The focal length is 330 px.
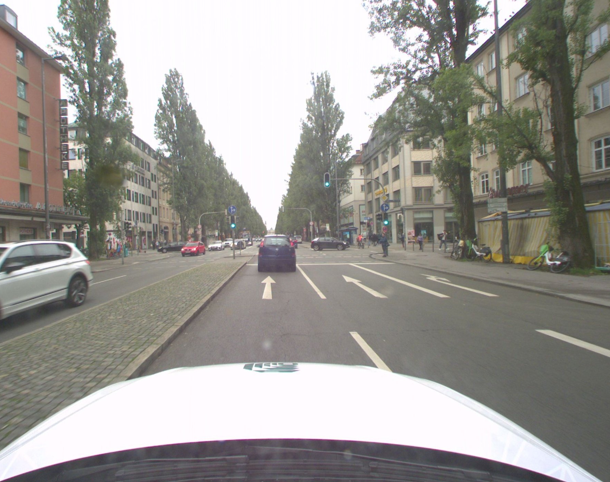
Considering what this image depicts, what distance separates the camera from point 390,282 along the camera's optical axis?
36.5 feet

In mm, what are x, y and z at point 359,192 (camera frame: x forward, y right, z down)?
(72051, 11058, -10083)

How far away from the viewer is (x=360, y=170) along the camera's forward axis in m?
72.0

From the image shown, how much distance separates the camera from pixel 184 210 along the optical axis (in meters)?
57.7

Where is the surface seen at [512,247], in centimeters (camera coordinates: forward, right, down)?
(1648, 934, 27)

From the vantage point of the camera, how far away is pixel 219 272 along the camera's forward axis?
508 inches

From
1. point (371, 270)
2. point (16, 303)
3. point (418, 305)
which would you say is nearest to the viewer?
point (16, 303)

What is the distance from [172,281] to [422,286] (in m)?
7.80

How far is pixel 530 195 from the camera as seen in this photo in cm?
2246

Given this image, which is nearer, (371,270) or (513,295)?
(513,295)

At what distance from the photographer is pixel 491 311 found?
6991mm

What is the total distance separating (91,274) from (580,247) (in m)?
15.7

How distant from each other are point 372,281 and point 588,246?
7.54 m

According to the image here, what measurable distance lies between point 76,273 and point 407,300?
789 cm

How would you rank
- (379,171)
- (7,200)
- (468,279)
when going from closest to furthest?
(468,279) < (7,200) < (379,171)

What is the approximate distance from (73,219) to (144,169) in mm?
31698

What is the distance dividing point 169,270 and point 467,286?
41.6 ft

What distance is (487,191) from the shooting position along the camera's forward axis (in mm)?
28988

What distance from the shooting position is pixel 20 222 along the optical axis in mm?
24833

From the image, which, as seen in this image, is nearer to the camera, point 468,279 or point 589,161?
point 468,279

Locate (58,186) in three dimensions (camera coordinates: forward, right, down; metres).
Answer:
(29.47, -23.77, -5.22)

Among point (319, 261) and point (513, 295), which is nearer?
point (513, 295)

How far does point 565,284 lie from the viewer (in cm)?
1006
